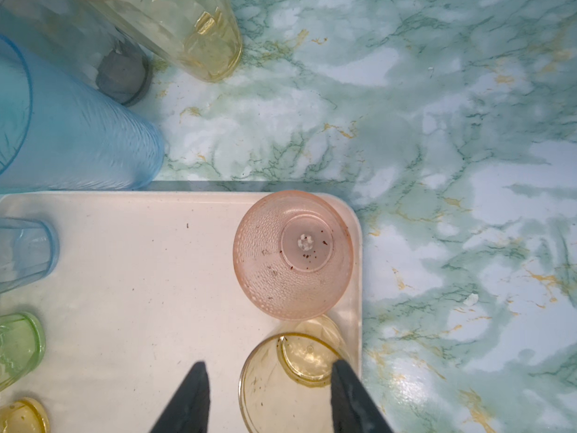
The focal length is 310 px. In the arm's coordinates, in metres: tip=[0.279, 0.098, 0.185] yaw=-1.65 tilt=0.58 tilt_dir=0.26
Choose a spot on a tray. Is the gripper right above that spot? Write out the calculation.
Tray: at (142, 307)
Spot straight below the gripper: (309, 282)
Error right in the picture ≈ -0.159 m
Error up in the picture ≈ -0.029 m
Picture right, in the arm's axes = (cos(yaw), sin(yaw)) = (cos(-1.65), sin(-1.65)) = (-0.079, -0.997)
Picture up, in the arm's axes = (-sin(yaw), cos(yaw)) = (0.997, -0.079)
Move = error right * picture right + error up * picture up = -0.159 * (-0.079, -0.997) + (-0.029) * (0.997, -0.079) = (-0.016, 0.161) m
Target = tip + move = (0.279, 0.098) + (-0.016, 0.161) = (0.263, 0.259) m
Length of the move = sqrt((-0.016)^2 + 0.161^2) = 0.162 m
Lined up (within 0.02 m)? 0.162 >= 0.02, so no
